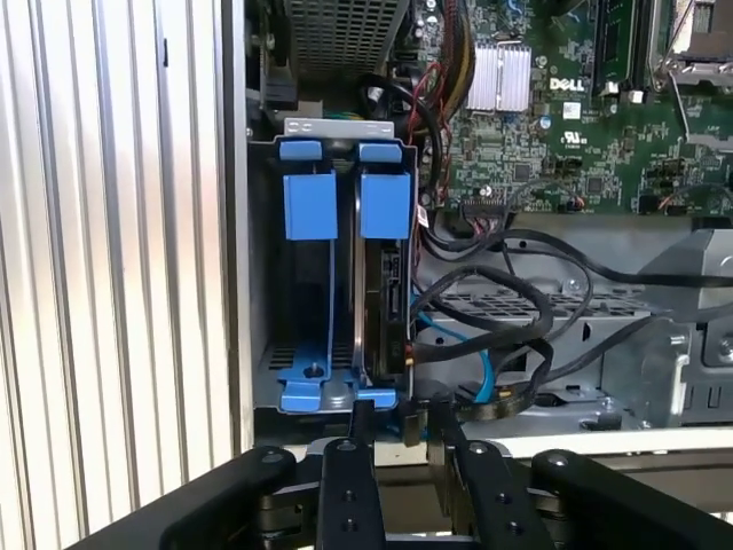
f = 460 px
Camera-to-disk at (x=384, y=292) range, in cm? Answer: About 19.5 centimeters
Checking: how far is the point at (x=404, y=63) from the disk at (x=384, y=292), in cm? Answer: About 18.5 centimeters
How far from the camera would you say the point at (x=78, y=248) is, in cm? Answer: About 31.9 centimeters
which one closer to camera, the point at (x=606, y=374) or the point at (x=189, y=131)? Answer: The point at (x=606, y=374)
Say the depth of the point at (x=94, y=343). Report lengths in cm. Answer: About 32.7 centimeters
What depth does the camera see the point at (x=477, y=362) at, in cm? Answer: About 25.9 centimeters
